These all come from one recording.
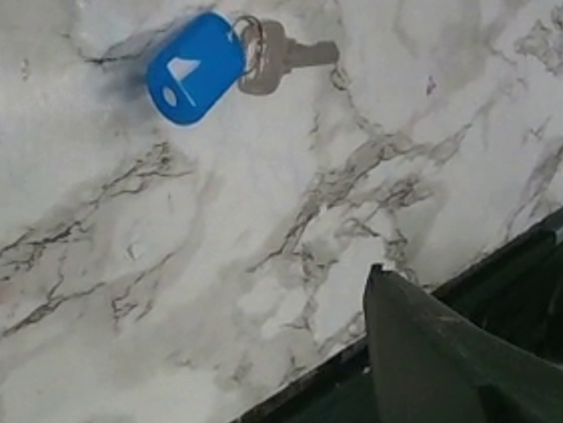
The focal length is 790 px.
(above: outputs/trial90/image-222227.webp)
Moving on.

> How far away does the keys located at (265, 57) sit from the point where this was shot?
about 263 mm
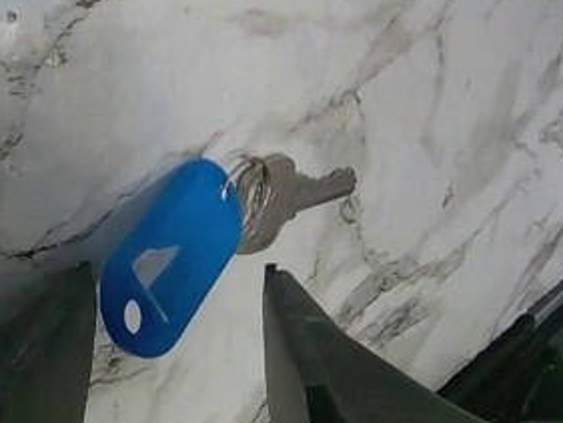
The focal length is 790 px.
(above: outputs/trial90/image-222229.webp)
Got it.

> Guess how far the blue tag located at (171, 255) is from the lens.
about 152 mm
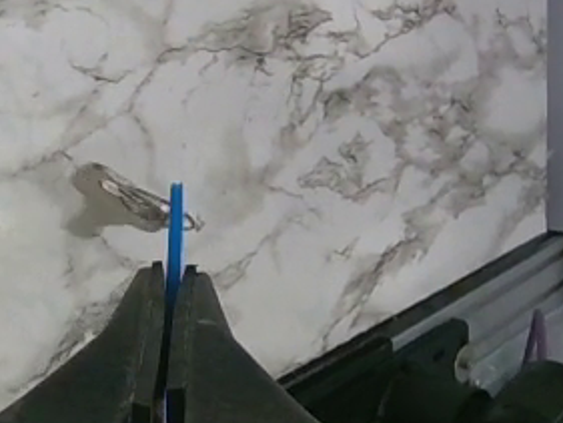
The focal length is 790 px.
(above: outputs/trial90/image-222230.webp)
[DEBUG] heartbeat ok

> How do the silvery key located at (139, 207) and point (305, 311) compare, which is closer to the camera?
the silvery key located at (139, 207)
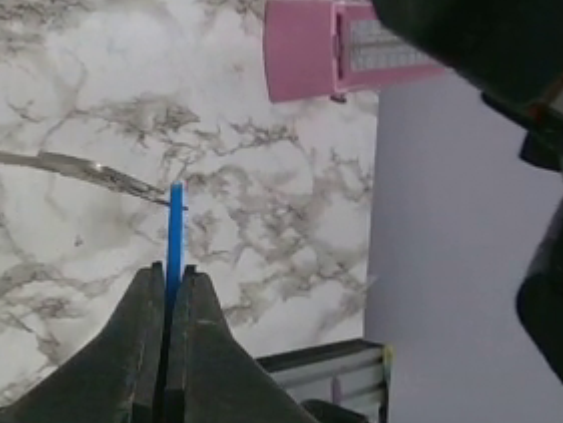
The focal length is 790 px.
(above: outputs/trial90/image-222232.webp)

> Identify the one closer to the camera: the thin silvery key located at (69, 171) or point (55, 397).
point (55, 397)
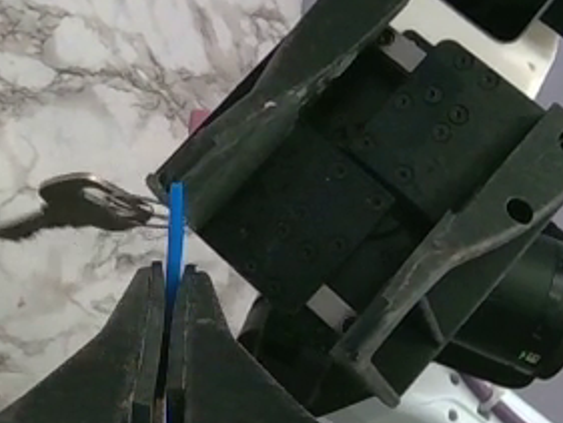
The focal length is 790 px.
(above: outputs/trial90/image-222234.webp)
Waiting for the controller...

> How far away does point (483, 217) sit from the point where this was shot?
about 209 mm
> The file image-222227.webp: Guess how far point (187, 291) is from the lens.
about 267 mm
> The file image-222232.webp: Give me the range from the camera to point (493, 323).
about 855 mm
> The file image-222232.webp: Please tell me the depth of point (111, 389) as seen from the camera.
about 88 mm
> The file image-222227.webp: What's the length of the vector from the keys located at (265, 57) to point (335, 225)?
about 88 mm
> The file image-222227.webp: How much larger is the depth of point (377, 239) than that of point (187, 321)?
about 82 mm
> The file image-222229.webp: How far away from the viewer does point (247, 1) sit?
about 159 mm
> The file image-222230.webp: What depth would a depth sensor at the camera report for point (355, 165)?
about 507 mm
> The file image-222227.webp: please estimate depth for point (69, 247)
about 223 mm
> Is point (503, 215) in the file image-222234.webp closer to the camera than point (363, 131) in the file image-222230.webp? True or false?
true
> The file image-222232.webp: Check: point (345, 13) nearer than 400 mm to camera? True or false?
false
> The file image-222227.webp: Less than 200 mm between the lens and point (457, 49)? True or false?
false
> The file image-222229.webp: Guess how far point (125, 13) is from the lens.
about 134 mm
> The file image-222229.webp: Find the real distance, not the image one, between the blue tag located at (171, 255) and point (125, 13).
about 47 mm
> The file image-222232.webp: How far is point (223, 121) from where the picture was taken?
about 664 mm
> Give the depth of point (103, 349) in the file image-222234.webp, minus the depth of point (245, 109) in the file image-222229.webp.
-71 mm
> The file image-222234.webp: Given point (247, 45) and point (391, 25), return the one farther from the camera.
point (247, 45)
